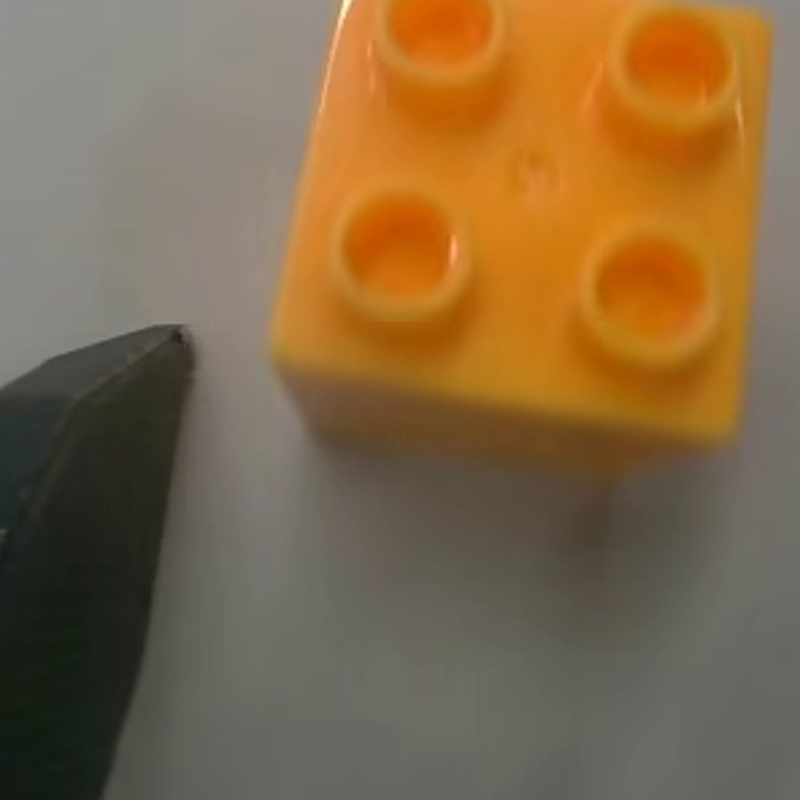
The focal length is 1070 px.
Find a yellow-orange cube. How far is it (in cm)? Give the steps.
Pixel: (517, 277)
Edges: (301, 182), (752, 256)
Apparent span = sqrt((752 - 301)^2 + (256 - 182)^2) = 457 px
True span ≈ 3.4 cm
Distance from the camera = focal length * true span / apparent span = 1070 * 3.4 / 457 = 8.0 cm
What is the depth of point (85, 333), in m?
0.102
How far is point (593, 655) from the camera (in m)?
0.095
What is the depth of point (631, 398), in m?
0.076
